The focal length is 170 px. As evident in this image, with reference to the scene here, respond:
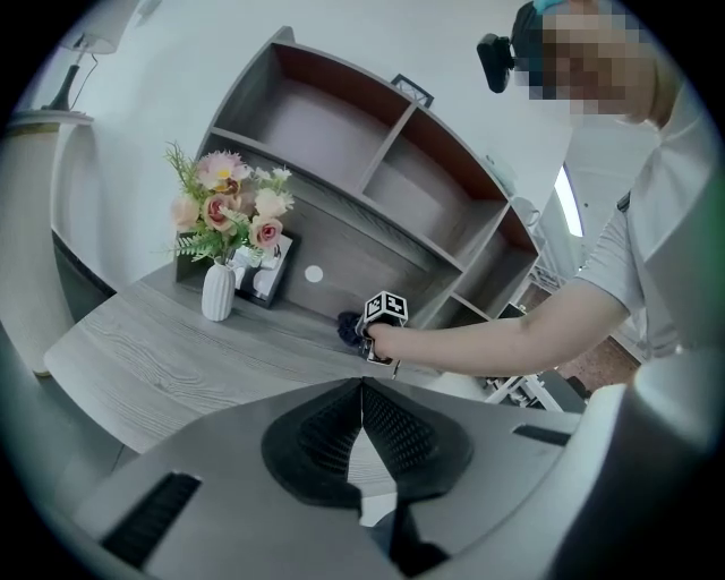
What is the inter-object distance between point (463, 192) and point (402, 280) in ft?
1.059

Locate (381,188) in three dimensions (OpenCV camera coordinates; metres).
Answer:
(0.047, -0.256, 0.386)

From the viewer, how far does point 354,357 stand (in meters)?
0.435

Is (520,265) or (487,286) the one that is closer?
(520,265)

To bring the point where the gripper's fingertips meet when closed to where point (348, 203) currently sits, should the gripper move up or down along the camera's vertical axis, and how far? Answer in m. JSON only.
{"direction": "up", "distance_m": 0.264}

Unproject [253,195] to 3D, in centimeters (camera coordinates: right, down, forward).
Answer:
(-13.7, -12.1, 17.6)

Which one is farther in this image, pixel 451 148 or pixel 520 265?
pixel 520 265

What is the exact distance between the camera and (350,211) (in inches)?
15.46

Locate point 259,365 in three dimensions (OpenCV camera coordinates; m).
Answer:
(-0.189, 0.137, 0.273)

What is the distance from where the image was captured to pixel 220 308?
0.900ft

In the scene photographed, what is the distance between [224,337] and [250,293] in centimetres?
14.4

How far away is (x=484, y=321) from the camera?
504 mm

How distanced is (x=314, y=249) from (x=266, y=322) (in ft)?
0.718

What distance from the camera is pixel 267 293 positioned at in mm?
401

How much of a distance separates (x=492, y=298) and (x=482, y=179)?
1.287 ft

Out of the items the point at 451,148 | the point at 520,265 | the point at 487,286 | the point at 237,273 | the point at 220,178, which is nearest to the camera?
the point at 220,178

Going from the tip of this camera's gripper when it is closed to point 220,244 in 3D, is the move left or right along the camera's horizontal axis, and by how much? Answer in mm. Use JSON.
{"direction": "left", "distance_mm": 206}

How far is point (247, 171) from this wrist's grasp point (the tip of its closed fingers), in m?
0.222

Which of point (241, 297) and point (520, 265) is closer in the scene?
point (241, 297)

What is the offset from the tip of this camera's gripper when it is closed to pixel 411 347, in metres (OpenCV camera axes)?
(0.087, 0.055, 0.202)

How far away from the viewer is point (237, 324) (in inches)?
12.32

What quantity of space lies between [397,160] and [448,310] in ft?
1.725

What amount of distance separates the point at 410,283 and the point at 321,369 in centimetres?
35.8

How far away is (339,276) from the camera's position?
48.1cm

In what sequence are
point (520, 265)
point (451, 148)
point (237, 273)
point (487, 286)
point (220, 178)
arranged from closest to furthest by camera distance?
1. point (220, 178)
2. point (451, 148)
3. point (237, 273)
4. point (520, 265)
5. point (487, 286)

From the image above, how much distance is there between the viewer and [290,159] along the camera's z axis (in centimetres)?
23.0

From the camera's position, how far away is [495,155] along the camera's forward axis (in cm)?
26.4
